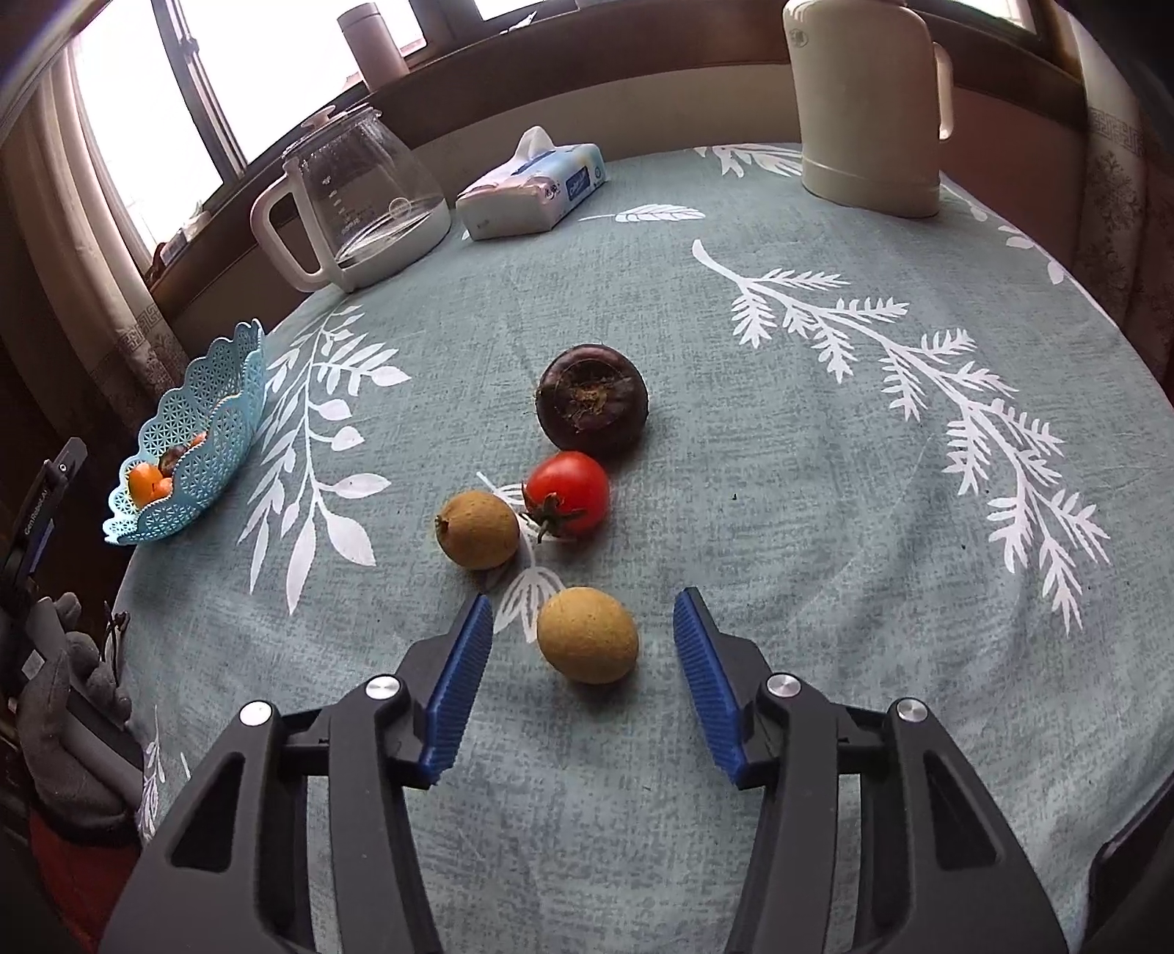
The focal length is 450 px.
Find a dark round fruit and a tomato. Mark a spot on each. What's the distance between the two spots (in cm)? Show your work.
Dark round fruit: at (593, 395), depth ≈ 15.9 cm
Tomato: at (564, 492), depth ≈ 13.8 cm
Gap in the image plane ≈ 3.5 cm
Depth gap = 15.9 - 13.8 = 2.1 cm
Distance = sqrt(gap in the image plane^2 + depth gap^2) = sqrt(3.5^2 + 2.1^2) = 4.1 cm
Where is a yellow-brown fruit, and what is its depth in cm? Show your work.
Location: (588, 641)
Edge pixels: (537, 635), (637, 635)
Size in the image = 637 - 537 = 100 px
True size ≈ 2.6 cm
Depth = focal length * true size / size in the image = 450 * 2.6 / 100 = 11.7 cm
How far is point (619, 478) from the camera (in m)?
0.160
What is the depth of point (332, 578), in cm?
17.1
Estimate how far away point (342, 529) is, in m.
0.188
